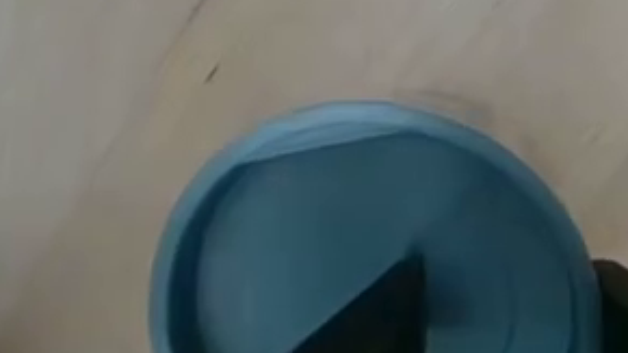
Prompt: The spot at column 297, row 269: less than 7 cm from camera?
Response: No

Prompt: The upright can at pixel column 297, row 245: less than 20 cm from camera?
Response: Yes

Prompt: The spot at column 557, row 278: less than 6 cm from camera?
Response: No

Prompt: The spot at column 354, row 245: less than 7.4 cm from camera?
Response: No

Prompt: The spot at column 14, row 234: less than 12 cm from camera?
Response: No

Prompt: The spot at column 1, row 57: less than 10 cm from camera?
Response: No

